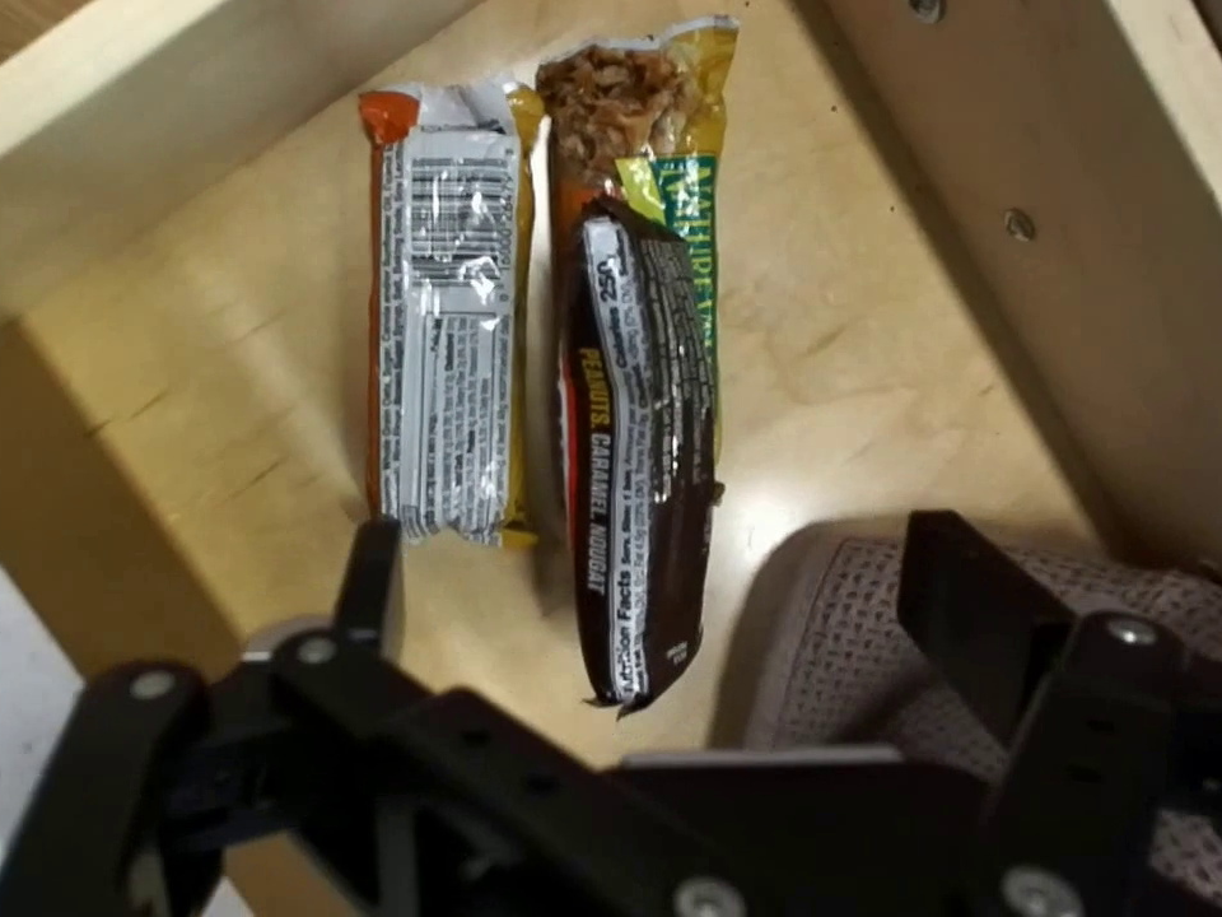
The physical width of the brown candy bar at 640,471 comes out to 3.5 centimeters.
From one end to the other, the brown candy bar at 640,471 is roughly 11.8 centimeters.
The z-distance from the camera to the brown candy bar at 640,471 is 21.1 centimeters.
